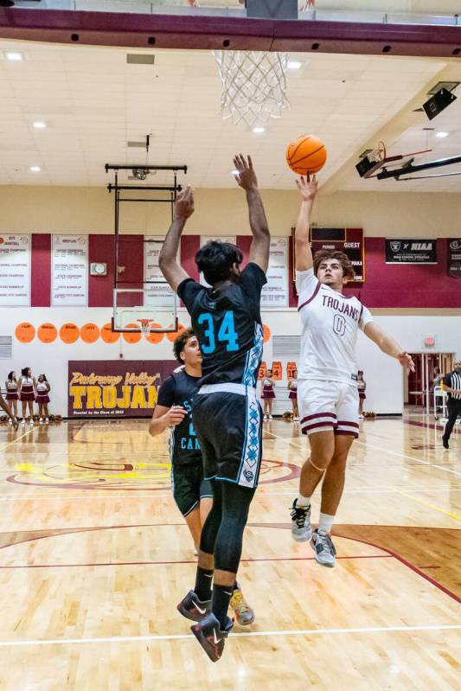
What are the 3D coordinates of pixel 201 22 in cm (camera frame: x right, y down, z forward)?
(-21, -236, 528)

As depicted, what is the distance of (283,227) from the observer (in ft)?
79.1

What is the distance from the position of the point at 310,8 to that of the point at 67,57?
940 cm

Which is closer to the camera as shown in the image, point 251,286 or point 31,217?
point 251,286

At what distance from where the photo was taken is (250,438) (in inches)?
132

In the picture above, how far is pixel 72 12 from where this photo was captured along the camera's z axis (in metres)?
5.15

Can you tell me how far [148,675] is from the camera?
351cm

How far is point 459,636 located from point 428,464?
832 centimetres

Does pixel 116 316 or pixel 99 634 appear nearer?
pixel 99 634

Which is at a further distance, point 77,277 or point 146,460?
point 77,277

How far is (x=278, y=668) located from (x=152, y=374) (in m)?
19.5

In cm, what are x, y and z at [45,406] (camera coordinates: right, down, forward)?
(-578, 189, 2264)

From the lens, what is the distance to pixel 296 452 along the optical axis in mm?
13820

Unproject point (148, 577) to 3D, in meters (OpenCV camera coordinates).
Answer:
(-0.60, 1.68, 5.25)

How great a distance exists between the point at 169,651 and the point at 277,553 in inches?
87.1

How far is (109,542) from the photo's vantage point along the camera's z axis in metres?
6.42

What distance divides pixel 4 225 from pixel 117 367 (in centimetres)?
586

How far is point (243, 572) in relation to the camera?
538cm

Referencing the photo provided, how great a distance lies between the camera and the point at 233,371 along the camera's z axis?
11.3 feet

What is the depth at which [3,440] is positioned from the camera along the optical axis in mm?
16469

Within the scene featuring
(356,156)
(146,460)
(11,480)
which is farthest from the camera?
(356,156)

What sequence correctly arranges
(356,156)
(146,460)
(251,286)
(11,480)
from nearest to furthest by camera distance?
(251,286), (11,480), (146,460), (356,156)

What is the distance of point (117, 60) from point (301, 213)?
10.7 metres
